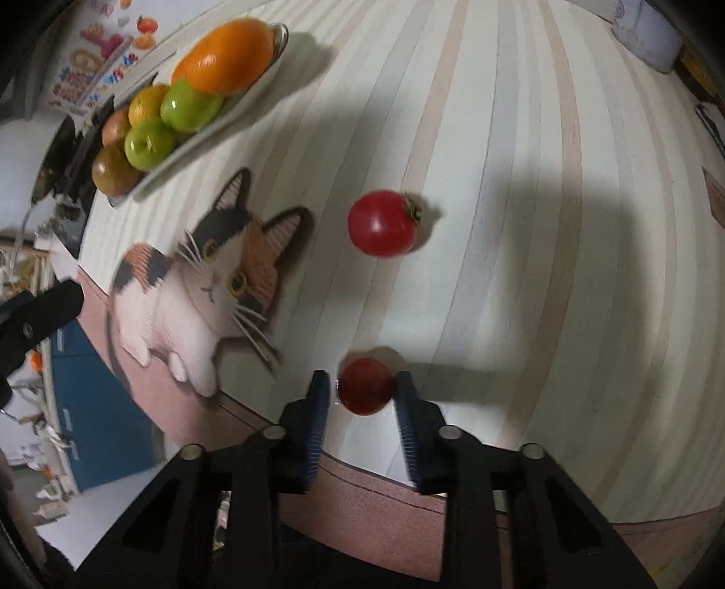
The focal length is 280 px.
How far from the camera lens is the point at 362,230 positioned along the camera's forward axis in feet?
0.377

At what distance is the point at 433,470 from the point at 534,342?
0.259ft

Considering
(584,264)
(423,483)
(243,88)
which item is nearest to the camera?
(423,483)

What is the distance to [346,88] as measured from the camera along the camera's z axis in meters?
0.147

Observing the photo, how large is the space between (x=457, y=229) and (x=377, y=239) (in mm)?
41

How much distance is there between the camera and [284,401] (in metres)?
0.148

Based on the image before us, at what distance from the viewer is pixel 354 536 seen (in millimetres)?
130

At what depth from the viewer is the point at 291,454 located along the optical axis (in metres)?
0.073

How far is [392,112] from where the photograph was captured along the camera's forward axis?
0.448 ft

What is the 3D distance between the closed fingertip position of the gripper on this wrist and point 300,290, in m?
0.060

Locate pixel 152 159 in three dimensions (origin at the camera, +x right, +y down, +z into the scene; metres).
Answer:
(-0.178, -0.127, 0.163)

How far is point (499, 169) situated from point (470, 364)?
99mm

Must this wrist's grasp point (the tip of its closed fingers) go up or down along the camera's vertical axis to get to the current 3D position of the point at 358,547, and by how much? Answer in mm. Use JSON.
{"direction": "down", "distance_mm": 115}

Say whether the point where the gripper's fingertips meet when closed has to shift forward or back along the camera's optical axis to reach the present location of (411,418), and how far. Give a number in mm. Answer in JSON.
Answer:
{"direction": "back", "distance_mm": 40}

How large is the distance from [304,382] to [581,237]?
6.42 inches

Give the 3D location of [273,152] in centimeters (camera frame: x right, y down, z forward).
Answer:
(-5.9, -10.4, 16.1)

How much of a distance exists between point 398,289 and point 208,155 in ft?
0.643

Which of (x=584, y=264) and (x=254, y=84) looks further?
(x=254, y=84)

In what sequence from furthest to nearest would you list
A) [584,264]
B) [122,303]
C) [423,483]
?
[122,303] → [584,264] → [423,483]

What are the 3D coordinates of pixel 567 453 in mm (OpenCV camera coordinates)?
(106, 74, 99)

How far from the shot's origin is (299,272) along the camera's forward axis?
0.487 feet

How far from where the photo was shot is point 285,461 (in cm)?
7.1

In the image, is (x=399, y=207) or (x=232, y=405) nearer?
(x=399, y=207)

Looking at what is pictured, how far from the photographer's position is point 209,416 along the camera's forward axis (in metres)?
0.167

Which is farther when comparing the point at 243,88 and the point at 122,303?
the point at 122,303

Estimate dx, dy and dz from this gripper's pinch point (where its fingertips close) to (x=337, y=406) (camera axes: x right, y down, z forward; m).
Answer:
(-0.013, 0.014, 0.008)

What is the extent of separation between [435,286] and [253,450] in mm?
101
